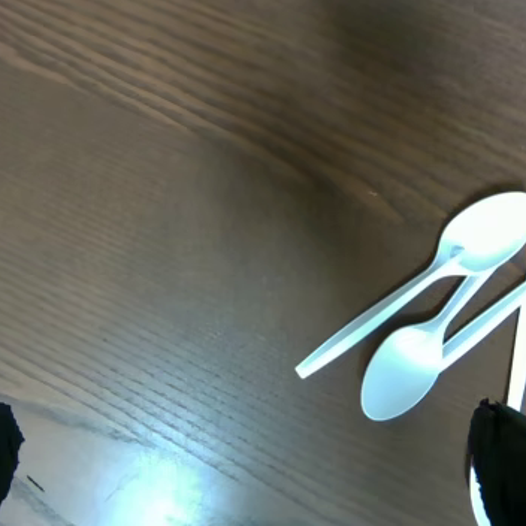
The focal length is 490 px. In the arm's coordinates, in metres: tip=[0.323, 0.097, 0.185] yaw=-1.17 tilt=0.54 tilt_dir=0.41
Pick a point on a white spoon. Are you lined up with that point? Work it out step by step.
White spoon: pixel (489, 232)
Going straight down, the gripper lands at: (236, 341)
Offset right in the image ≈ 0.149 m
Offset up in the image ≈ 0.067 m
Image right, in the arm's axes = (cos(yaw), sin(yaw)) = (cos(-1.17), sin(-1.17)) = (0.390, -0.921)
Image up, in the arm's axes = (-sin(yaw), cos(yaw)) = (0.921, 0.390)
Move = offset right × image right + offset up × image up = 0.149 × (0.390, -0.921) + 0.067 × (0.921, 0.390) = (0.120, -0.111) m
Goal = tip + move = (0.323, 0.097) + (0.120, -0.111) = (0.443, -0.014) m
Distance to move = √(0.120² + (-0.111)²) = 0.163 m
Lined up (within 0.02 m)? 0.163 ≥ 0.02, so no
